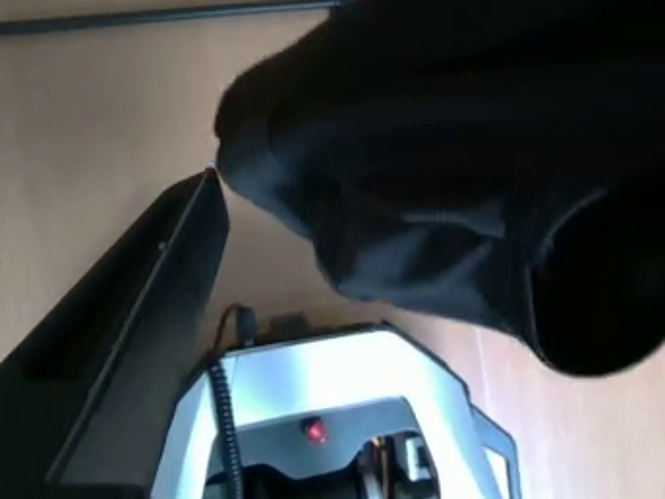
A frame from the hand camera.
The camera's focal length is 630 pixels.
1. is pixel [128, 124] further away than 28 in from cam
yes
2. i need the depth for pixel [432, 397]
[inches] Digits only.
35.9
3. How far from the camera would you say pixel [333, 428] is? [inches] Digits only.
35.7
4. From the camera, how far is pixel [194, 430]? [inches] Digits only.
33.8
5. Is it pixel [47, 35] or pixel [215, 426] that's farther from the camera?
pixel [47, 35]
